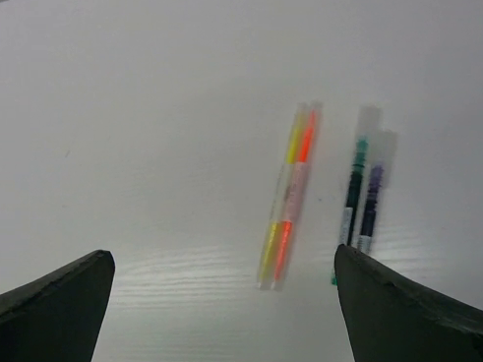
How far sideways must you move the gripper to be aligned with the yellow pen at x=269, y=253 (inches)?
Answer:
Right by 1.2 in
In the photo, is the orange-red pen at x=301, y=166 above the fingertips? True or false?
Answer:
True
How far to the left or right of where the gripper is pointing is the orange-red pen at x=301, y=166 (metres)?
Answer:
Right by 0.057 m
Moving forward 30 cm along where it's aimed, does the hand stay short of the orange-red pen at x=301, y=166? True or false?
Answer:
False
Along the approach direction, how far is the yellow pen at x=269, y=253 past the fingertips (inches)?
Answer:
3.4 in
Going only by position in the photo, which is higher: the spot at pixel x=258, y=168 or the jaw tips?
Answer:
The spot at pixel x=258, y=168
